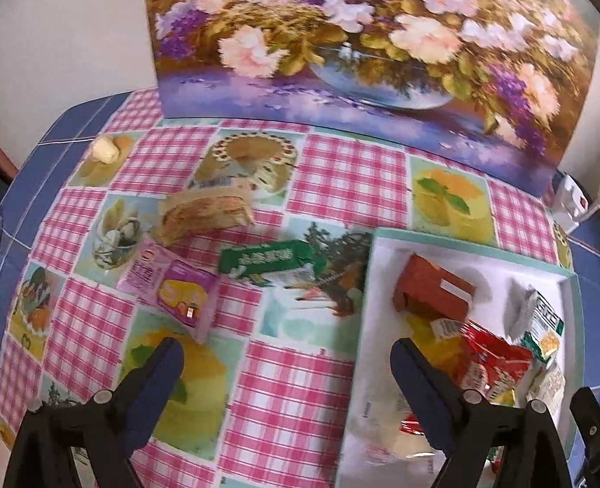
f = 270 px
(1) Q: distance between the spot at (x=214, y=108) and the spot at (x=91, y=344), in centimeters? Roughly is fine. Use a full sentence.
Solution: The segment joining the spot at (x=214, y=108) and the spot at (x=91, y=344) has a length of 33 cm.
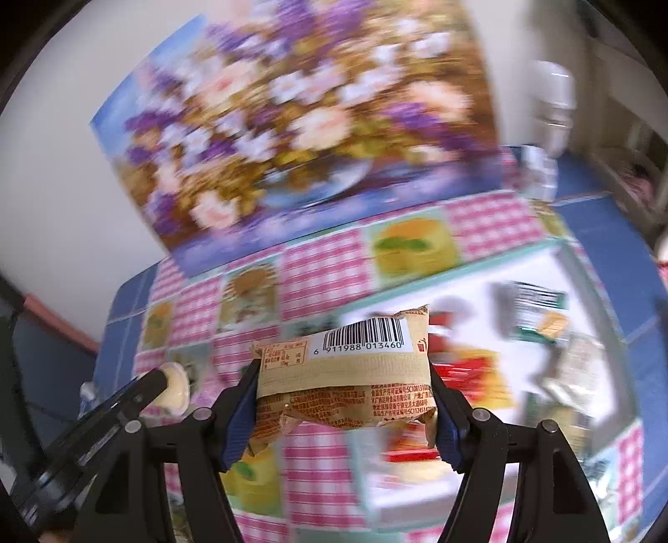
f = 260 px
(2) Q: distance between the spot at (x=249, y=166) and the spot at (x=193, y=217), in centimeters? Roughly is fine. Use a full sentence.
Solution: The segment joining the spot at (x=249, y=166) and the spot at (x=193, y=217) has a length of 13 cm.
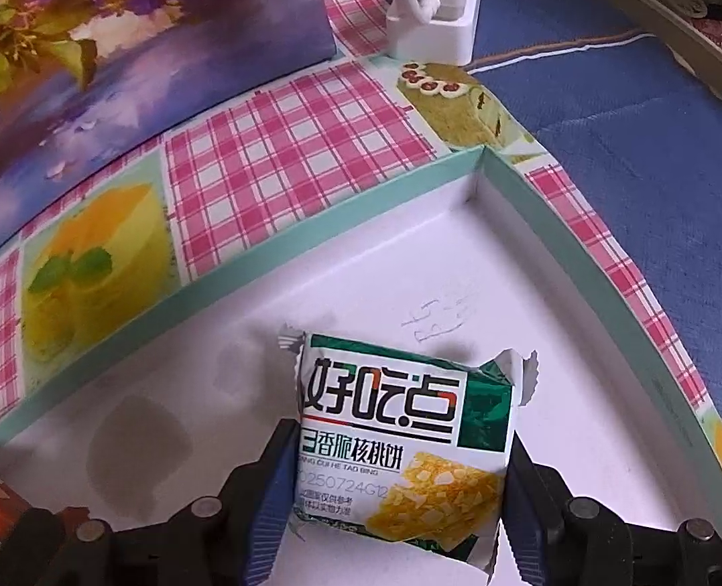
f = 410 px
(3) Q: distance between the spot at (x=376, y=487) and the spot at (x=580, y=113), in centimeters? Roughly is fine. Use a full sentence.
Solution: The segment joining the spot at (x=376, y=487) and the spot at (x=580, y=113) has a length of 20 cm.
